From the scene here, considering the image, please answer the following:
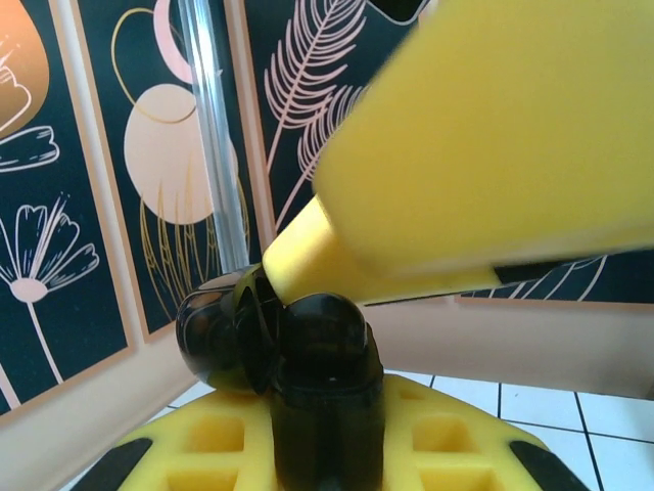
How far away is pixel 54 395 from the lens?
53.1 centimetres

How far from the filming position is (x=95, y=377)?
58.3 cm

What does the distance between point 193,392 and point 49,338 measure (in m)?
0.253

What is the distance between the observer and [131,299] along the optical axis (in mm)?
641

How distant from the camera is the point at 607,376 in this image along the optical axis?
0.625 m

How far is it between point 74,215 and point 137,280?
0.144 m

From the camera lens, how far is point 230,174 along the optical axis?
0.814 m

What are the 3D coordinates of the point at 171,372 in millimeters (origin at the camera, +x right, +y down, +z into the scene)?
(-272, 221, 712)

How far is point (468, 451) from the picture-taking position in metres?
0.064

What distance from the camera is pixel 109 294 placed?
608 millimetres

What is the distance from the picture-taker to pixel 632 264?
0.578 meters

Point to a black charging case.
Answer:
(322, 353)

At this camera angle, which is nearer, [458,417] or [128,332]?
[458,417]

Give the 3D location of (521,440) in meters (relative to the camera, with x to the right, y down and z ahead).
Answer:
(0.031, 0.031, 0.064)

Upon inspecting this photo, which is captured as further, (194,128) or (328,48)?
(194,128)

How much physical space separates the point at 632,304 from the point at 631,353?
0.078m

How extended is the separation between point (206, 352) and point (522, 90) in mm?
60

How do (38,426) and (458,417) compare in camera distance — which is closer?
(458,417)
